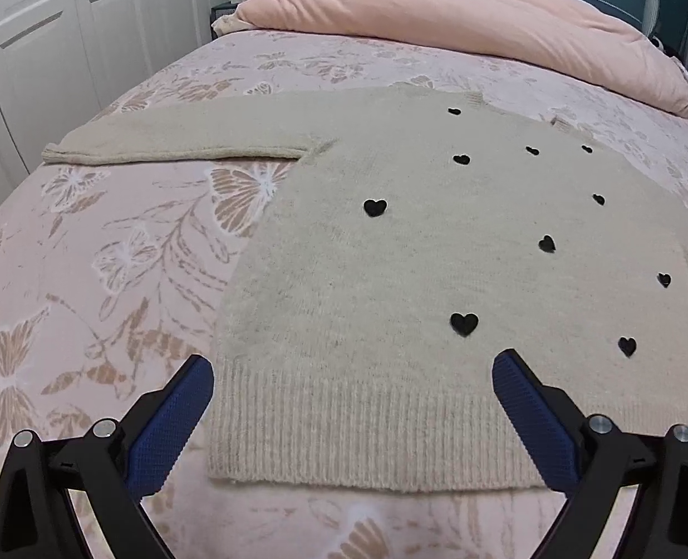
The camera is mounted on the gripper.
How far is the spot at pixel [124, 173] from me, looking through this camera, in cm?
33.3

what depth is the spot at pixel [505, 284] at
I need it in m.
0.250

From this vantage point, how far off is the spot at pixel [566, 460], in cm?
5.8

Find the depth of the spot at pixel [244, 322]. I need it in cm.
21.8

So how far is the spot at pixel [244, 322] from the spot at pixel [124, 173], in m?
0.272

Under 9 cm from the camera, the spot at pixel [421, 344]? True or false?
false

